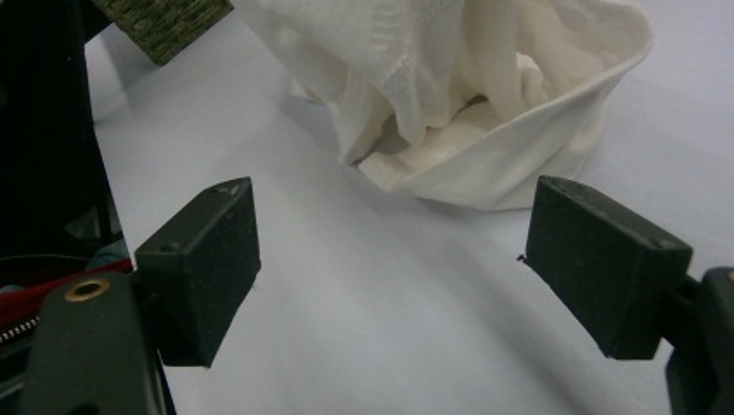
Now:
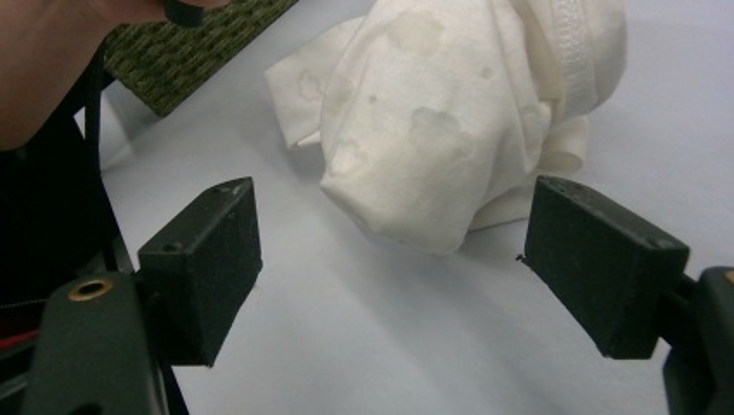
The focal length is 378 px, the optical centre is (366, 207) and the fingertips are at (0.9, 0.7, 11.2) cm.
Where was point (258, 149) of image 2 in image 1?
[262, 110]
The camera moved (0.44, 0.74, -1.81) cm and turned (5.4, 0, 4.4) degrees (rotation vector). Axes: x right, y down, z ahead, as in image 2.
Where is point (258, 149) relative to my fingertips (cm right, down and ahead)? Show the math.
Same point in image 1: (262, 110)
Lens distortion: small
Without the rotation = (262, 110) rotated by (-5.4, 0, -4.4) degrees = (258, 155)
Parallax in y = 155 - 149 = 6 px, too small to triangulate
Depth ≈ 28.5 cm
Right of the camera = (x - centre x) * depth / focal length = (258 - 366) * 28.5 / 378 = -8.1 cm
Down from the camera = (y - centre y) * depth / focal length = (149 - 207) * 28.5 / 378 = -4.4 cm
From the fingertips = (right, down, depth) - fingertips = (-8.1, -4.4, 28.5) - (0.9, 0.7, 11.2) = (-9.0, -5.1, 17.3) cm
Between the fingers? no
